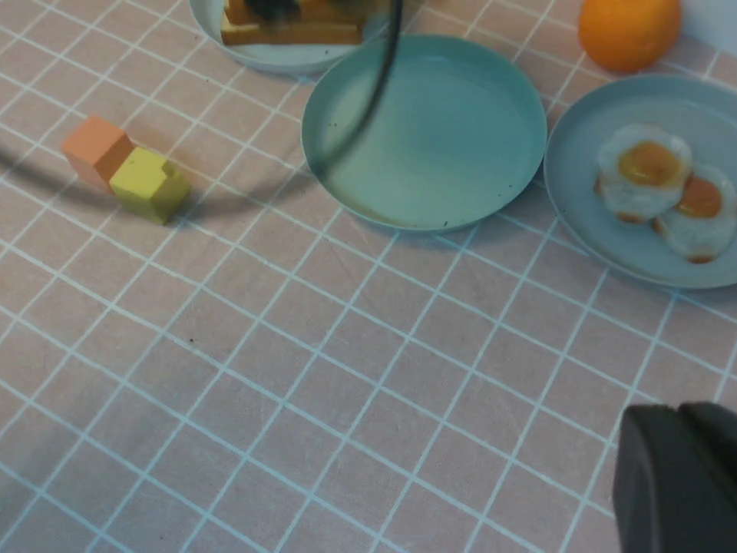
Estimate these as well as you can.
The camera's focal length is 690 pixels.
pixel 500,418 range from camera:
17.3 inches
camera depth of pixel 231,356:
18.5 inches
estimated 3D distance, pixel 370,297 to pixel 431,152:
5.2 inches
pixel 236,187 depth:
21.1 inches
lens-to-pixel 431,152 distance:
21.3 inches
